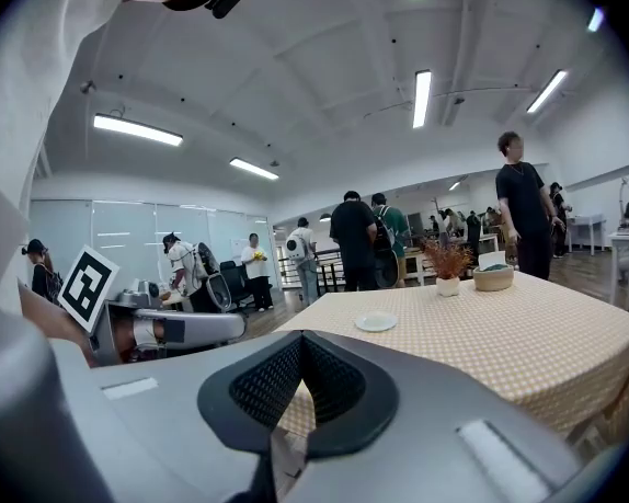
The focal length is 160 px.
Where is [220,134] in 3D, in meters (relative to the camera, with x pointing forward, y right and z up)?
(2.423, -1.737, 2.210)

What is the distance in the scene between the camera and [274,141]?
10.471 ft

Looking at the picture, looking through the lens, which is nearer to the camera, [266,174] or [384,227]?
[384,227]

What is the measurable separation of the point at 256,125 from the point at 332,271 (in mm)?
3339

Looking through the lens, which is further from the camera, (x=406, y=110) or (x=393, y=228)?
(x=406, y=110)

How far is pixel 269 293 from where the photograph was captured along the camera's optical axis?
10.816 ft

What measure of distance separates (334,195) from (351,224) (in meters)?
2.476

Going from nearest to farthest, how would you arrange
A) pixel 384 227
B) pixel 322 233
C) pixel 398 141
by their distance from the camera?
pixel 384 227, pixel 398 141, pixel 322 233

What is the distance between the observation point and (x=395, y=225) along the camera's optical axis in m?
1.886

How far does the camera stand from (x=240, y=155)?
3244 mm

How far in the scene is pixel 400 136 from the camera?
3.147 m

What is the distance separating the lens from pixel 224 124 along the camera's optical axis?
232.9cm

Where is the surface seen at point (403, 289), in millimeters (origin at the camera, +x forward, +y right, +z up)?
(882, 512, -220)

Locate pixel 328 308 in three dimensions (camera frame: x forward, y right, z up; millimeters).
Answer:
(831, 72, -294)

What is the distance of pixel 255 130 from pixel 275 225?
264.9 cm

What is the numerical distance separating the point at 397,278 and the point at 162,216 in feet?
12.415

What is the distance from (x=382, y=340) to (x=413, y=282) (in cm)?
321.7

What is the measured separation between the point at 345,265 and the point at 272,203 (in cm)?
363.7

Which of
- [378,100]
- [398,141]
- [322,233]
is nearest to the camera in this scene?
[378,100]

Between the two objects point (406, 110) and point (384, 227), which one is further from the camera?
point (406, 110)

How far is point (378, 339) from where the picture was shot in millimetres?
471

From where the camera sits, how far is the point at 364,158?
357.2cm

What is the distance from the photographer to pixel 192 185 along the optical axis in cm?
275.3
